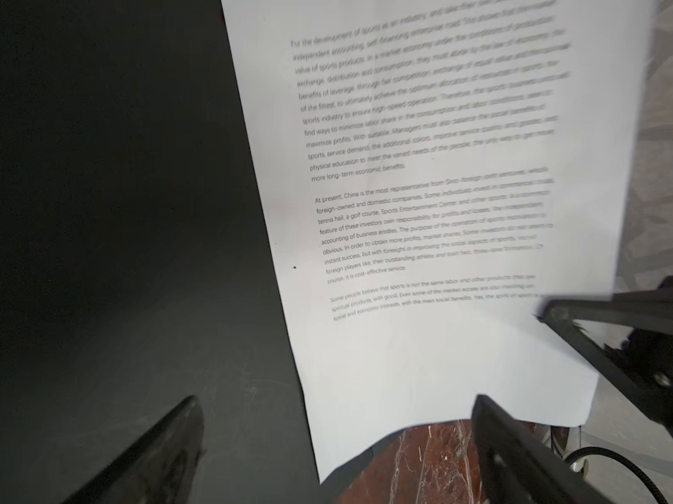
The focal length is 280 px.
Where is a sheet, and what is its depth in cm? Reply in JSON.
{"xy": [440, 123], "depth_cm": 17.4}
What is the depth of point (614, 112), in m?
0.17
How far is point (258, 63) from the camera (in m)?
0.16
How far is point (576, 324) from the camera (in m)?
0.18
